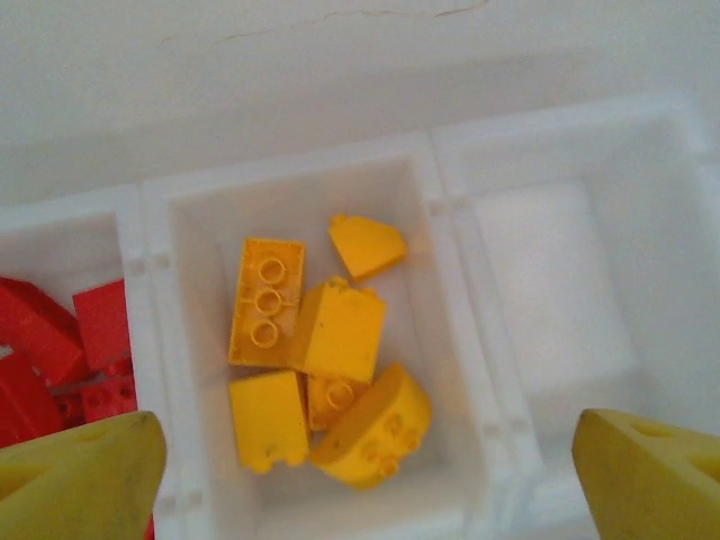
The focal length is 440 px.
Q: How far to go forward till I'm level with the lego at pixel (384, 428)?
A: 8.4 cm
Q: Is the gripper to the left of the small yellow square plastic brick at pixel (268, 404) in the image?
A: nope
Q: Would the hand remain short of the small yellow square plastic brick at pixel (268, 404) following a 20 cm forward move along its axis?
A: nope
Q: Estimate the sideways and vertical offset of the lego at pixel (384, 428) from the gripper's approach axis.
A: 0.9 cm right; 8.4 cm down
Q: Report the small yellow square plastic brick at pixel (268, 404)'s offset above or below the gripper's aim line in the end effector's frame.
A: 7.2 cm down
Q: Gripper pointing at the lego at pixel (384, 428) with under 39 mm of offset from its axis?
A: nope
